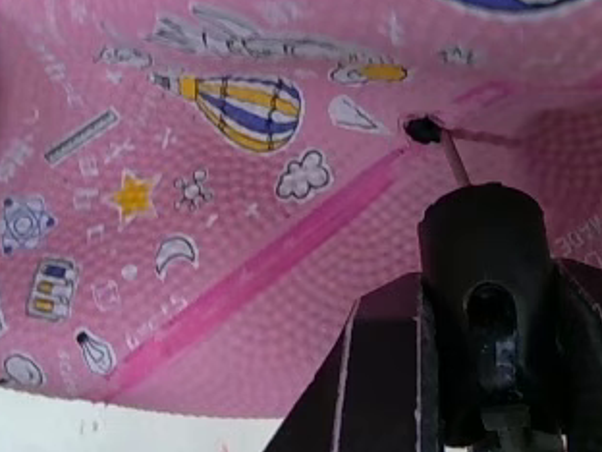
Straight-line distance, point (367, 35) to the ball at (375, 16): 0.4 cm.
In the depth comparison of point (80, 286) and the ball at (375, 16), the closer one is the ball at (375, 16).
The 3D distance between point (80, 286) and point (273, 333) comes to 3.3 cm.
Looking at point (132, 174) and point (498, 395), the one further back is point (132, 174).
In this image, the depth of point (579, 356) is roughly 7.7 cm.
